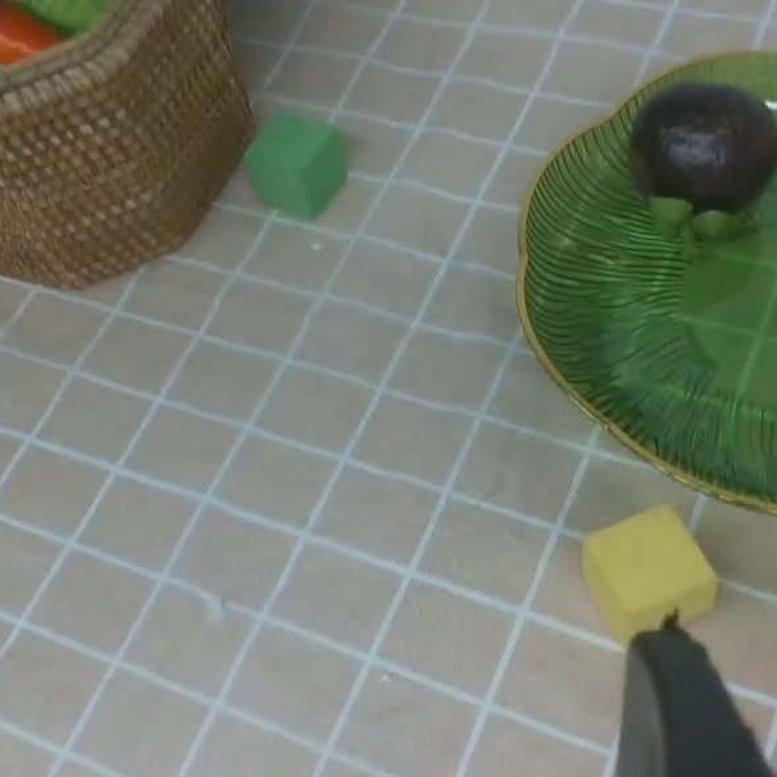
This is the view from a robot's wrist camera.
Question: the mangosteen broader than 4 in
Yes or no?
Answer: No.

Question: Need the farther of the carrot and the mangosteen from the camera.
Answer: carrot

